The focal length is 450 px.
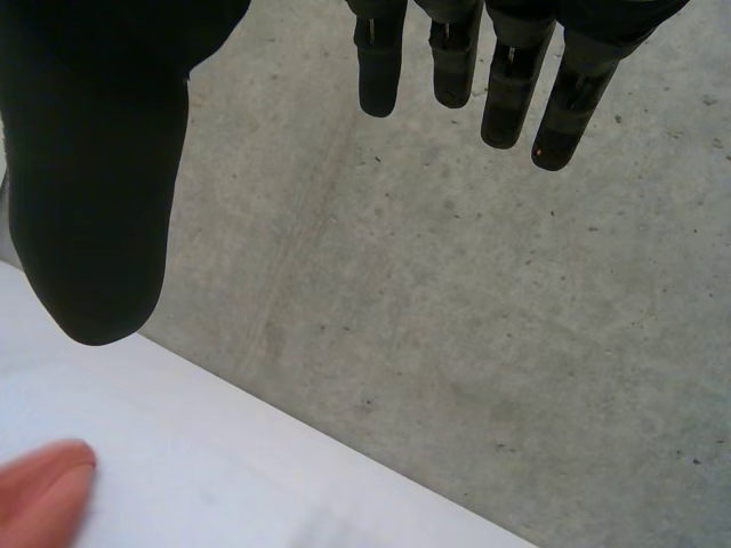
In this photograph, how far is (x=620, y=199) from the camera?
0.607 metres

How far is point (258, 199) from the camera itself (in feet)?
2.384

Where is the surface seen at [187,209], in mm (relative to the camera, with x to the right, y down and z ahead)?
(-292, -102, 756)

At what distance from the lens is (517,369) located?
0.643 m

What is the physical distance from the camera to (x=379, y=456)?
68.7 centimetres

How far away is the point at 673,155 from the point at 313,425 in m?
0.642

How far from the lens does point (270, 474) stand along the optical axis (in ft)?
1.789

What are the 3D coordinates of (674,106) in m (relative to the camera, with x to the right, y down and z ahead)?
(0.415, -0.217, 0.590)

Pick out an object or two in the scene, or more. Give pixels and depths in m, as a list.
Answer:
- orange cloth (39, 493): 0.391 m
- white table (227, 469): 0.522 m
- grey concrete wall (481, 320): 0.652 m

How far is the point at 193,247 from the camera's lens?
755 millimetres

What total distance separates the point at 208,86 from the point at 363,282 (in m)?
0.417

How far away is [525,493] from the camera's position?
25.32 inches

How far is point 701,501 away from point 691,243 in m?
0.344

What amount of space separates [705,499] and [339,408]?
0.510 m

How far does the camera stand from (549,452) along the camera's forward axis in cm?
63.5
